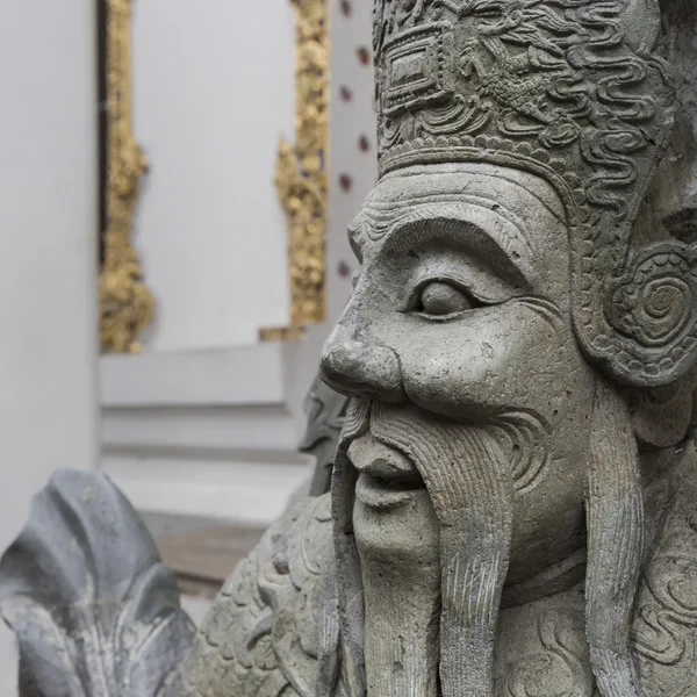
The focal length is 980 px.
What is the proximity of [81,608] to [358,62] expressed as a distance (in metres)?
1.71

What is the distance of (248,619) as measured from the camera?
1.02 m

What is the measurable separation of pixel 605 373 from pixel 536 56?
261 millimetres

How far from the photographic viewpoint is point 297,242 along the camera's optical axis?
282 cm

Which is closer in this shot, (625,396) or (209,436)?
(625,396)

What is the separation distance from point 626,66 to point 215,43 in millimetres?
2681

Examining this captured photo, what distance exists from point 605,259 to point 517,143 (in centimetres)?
12

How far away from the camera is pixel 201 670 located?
105cm

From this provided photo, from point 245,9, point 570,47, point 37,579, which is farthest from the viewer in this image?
point 245,9

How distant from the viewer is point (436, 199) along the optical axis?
0.78 m

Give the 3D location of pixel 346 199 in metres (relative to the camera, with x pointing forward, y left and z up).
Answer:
(2.51, 0.00, 0.38)

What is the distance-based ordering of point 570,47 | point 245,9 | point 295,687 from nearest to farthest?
point 570,47 < point 295,687 < point 245,9

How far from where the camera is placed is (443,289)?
0.78 metres

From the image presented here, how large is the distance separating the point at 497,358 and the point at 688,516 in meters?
0.25

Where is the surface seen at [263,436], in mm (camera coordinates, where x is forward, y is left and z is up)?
(2953, 258, -265)

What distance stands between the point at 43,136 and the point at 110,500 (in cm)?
98

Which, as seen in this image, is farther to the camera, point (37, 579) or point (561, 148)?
point (37, 579)

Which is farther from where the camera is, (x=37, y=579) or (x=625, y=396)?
(x=37, y=579)

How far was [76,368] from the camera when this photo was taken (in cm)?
199

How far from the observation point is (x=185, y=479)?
10.7 ft

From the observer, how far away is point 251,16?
10.0ft

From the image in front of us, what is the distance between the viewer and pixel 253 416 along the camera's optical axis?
2.99 metres

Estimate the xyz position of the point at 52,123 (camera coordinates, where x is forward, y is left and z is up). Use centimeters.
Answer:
(196, 59, 45)
